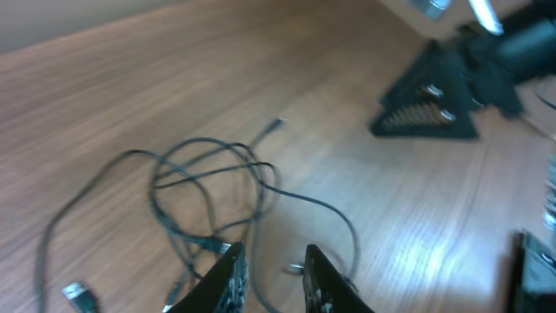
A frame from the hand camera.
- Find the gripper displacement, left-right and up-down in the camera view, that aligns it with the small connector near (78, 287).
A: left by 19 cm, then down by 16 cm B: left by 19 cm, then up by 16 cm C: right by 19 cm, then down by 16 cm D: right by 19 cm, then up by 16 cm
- A
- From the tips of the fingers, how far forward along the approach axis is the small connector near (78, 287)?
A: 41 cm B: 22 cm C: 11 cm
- C
